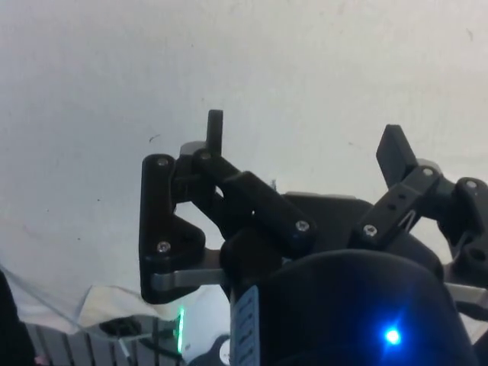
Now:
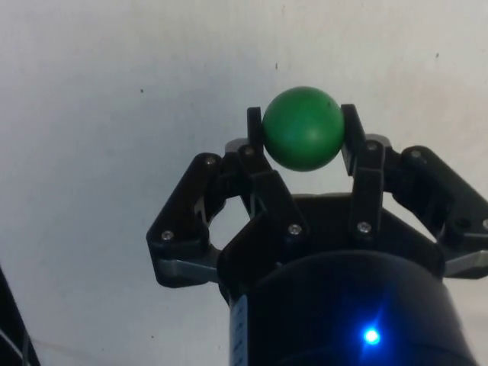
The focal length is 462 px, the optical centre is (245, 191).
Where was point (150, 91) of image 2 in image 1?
out of view
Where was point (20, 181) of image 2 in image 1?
out of view
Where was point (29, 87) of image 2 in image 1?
out of view
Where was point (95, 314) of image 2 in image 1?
[41, 175]
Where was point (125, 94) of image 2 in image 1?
out of view
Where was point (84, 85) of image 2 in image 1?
out of view
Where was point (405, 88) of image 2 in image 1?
out of view
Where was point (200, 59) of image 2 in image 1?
out of view
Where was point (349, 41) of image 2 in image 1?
out of view
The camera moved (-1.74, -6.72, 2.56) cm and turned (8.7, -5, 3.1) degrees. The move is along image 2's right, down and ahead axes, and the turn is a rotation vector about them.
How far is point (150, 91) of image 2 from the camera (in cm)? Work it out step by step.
Same point in image 1: out of view, so can't triangulate
Estimated depth ≈ 39.1 cm
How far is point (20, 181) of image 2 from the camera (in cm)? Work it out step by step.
Same point in image 1: out of view, so can't triangulate
Estimated depth ≈ 45.0 cm
